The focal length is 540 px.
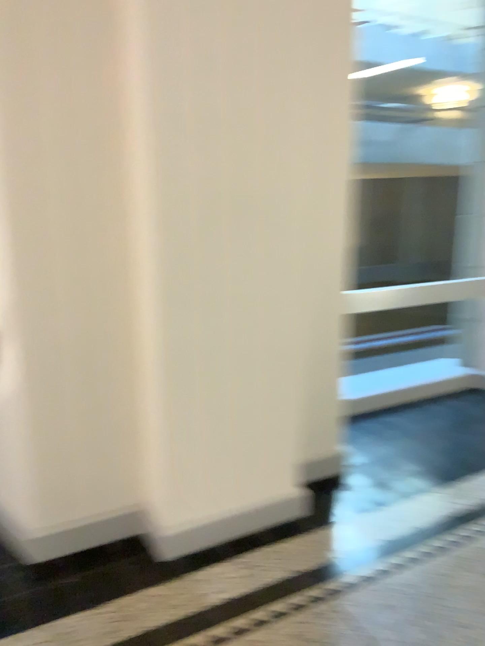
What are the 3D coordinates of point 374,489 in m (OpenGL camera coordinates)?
(0.67, -0.87, -2.77)

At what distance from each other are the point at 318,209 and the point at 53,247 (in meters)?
1.27

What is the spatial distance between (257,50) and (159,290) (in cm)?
99

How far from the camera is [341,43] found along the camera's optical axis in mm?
2602

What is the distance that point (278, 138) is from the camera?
2.17 metres

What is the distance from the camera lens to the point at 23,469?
2176mm

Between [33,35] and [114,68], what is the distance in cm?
29

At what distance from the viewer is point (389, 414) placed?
3732 millimetres

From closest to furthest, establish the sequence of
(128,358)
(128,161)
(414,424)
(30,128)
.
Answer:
(30,128), (128,161), (128,358), (414,424)

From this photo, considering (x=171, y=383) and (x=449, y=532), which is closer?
(x=171, y=383)

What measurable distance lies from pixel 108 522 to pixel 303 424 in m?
1.06

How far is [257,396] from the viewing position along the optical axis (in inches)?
93.3

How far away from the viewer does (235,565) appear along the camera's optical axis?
221cm

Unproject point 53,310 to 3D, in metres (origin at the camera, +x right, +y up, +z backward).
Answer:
(-0.75, 0.04, -2.11)

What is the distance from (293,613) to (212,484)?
0.61m

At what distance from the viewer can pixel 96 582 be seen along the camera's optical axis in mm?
2107

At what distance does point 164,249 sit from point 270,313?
55 centimetres

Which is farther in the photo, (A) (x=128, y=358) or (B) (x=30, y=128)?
(A) (x=128, y=358)

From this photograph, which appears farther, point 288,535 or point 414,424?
point 414,424

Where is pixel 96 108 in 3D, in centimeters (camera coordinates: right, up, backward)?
(-56, 80, -204)

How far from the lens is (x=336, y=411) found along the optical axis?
3123mm

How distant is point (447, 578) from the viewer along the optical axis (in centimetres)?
214

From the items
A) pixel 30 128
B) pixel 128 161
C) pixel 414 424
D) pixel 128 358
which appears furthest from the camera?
pixel 414 424
